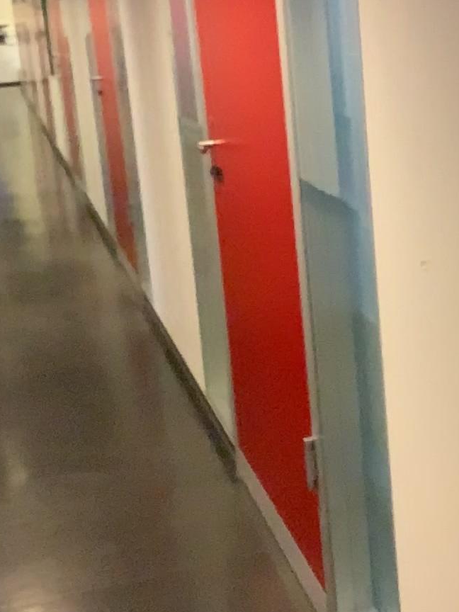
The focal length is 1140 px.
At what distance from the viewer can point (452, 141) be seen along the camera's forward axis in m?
1.52

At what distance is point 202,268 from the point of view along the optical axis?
3977 millimetres

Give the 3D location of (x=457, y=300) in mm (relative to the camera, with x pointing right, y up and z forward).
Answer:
(322, 7, 1594)

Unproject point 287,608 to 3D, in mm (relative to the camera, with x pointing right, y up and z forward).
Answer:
(142, -723, 2792)

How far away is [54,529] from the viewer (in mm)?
3358

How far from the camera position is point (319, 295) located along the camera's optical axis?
8.10 feet

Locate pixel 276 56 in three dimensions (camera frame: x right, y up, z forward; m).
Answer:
(0.11, 0.56, 2.52)

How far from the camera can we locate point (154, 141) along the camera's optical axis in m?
4.24

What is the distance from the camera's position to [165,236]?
4.40 m

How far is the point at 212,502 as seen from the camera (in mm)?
3414

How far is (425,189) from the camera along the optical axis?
65.3 inches

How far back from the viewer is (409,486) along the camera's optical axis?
196cm
